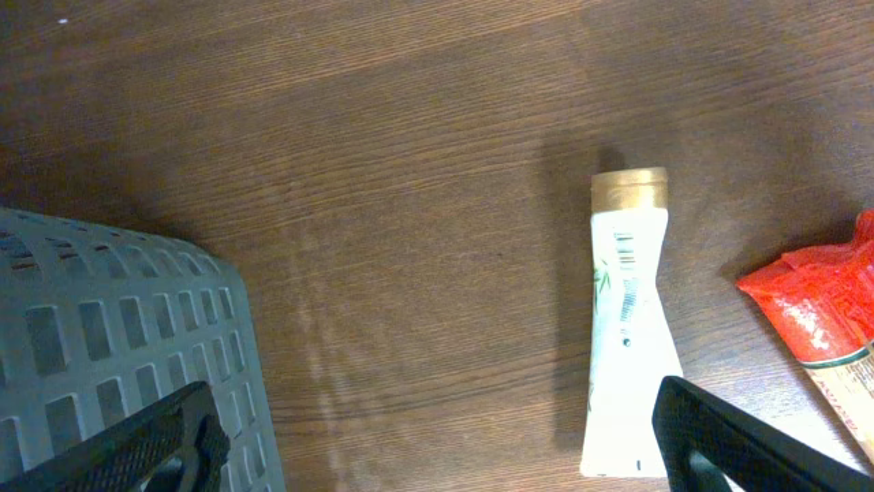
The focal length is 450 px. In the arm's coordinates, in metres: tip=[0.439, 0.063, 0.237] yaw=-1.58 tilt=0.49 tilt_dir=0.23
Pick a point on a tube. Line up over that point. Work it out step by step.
Tube: at (635, 357)
Going straight down, the gripper lands at: (478, 299)
Error right in the image ≈ 0.107 m
Error up in the image ≈ -0.034 m
Image right, in the arm's axes = (cos(yaw), sin(yaw)) = (cos(-1.58), sin(-1.58)) = (-0.009, -1.000)
Image up, in the arm's axes = (-sin(yaw), cos(yaw)) = (1.000, -0.009)
Move = error right * image right + error up * image up = 0.107 * (-0.009, -1.000) + (-0.034) * (1.000, -0.009) = (-0.035, -0.107) m
New position = tip + move = (0.439, 0.063) + (-0.035, -0.107) = (0.404, -0.044) m
Distance to move = sqrt((-0.035)^2 + (-0.107)^2) = 0.113 m
Lined up already (within 0.02 m)? 0.113 >= 0.02, so no
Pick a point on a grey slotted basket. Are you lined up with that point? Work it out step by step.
Grey slotted basket: at (126, 319)
Going straight down, the gripper lands at: (478, 299)
Error right in the image ≈ -0.165 m
Error up in the image ≈ 0.000 m
Image right, in the arm's axes = (cos(yaw), sin(yaw)) = (cos(-1.58), sin(-1.58)) = (-0.009, -1.000)
Image up, in the arm's axes = (-sin(yaw), cos(yaw)) = (1.000, -0.009)
Move = error right * image right + error up * image up = -0.165 * (-0.009, -1.000) + 0.000 * (1.000, -0.009) = (0.001, 0.165) m
New position = tip + move = (0.439, 0.063) + (0.001, 0.165) = (0.440, 0.228) m
Distance to move = sqrt(0.001^2 + 0.165^2) = 0.165 m
Lined up (within 0.02 m)? 0.165 >= 0.02, so no
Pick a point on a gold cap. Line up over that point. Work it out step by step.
Gold cap: at (632, 189)
Going straight down, the gripper lands at: (478, 299)
Error right in the image ≈ 0.102 m
Error up in the image ≈ 0.078 m
Image right, in the arm's axes = (cos(yaw), sin(yaw)) = (cos(-1.58), sin(-1.58)) = (-0.009, -1.000)
Image up, in the arm's axes = (-sin(yaw), cos(yaw)) = (1.000, -0.009)
Move = error right * image right + error up * image up = 0.102 * (-0.009, -1.000) + 0.078 * (1.000, -0.009) = (0.077, -0.103) m
New position = tip + move = (0.439, 0.063) + (0.077, -0.103) = (0.516, -0.040) m
Distance to move = sqrt(0.077^2 + (-0.103)^2) = 0.129 m
Lined up already (within 0.02 m)? 0.129 >= 0.02, so no
